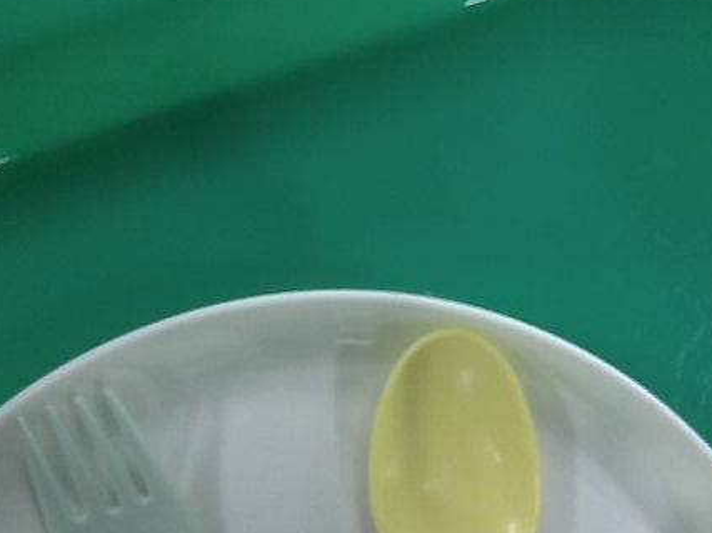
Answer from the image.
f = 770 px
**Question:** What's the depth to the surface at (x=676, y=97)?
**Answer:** About 6.4 inches

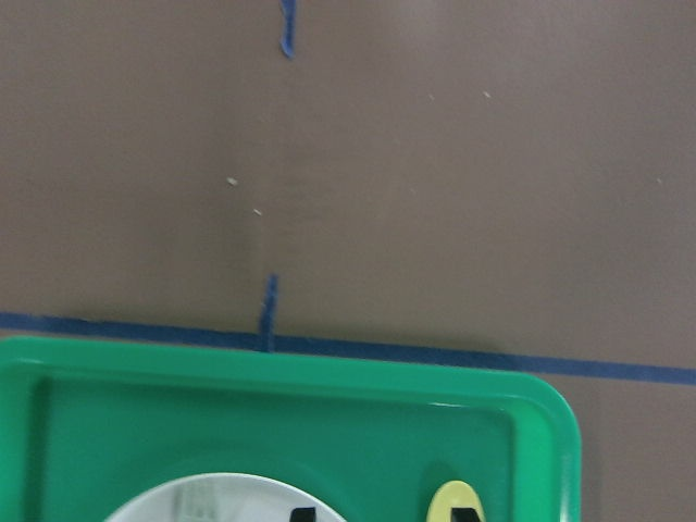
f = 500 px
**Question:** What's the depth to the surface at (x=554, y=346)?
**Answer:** About 11.9 inches

